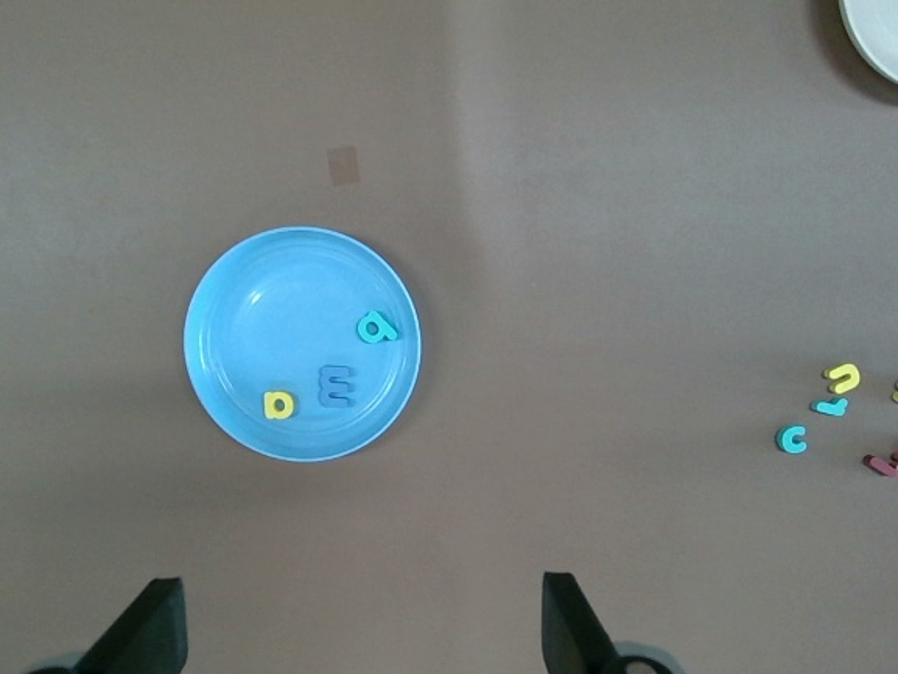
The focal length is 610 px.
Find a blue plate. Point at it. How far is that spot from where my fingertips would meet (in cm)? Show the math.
Where the fingertips would meet: pixel (367, 586), depth ≈ 16.4 cm
Blue plate: pixel (301, 321), depth ≈ 51.9 cm
Ahead = object depth − fingertip depth = 51.9 − 16.4 = 35.5 cm
Right of the fingertips ≈ -7.9 cm
Down from the fingertips ≈ -9.4 cm
Straight-line distance = √(ahead² + right² + down²) = √(35.5² + (-7.9)² + (-9.4)²) = 37.6 cm
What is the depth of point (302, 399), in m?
0.528
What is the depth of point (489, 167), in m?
0.505
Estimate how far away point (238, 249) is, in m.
0.490
